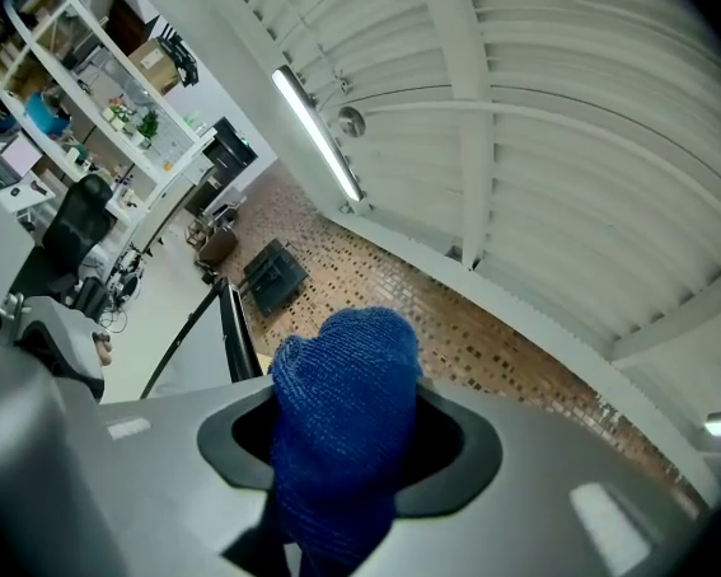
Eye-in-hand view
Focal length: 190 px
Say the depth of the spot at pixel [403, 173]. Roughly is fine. About 138 cm.
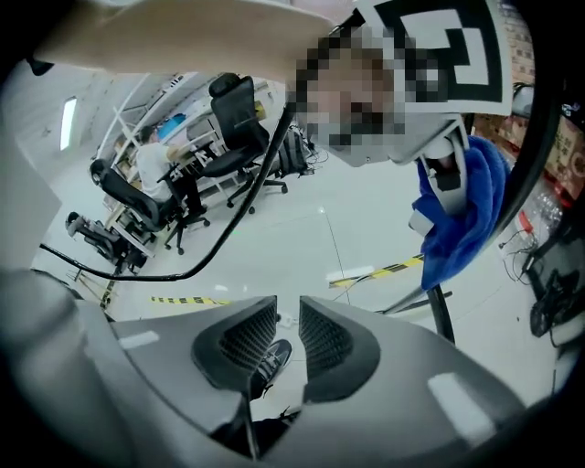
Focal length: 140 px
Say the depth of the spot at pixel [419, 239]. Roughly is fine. About 53 cm.
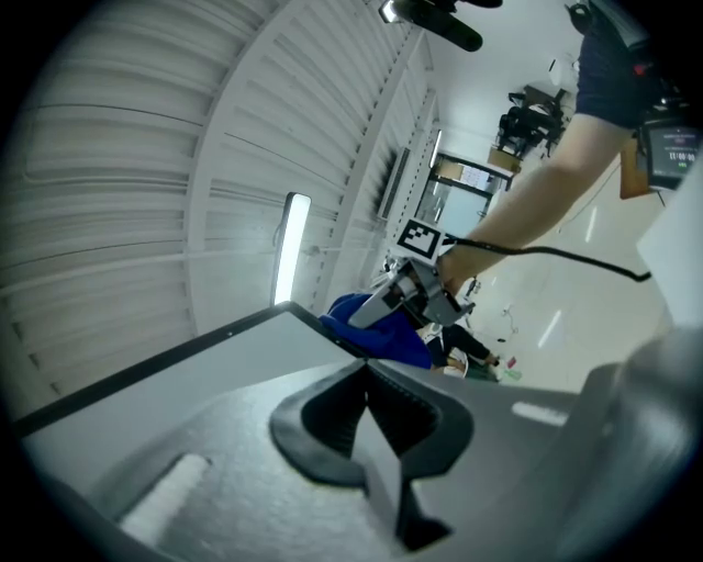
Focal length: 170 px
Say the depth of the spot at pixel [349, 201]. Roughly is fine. About 205 cm.
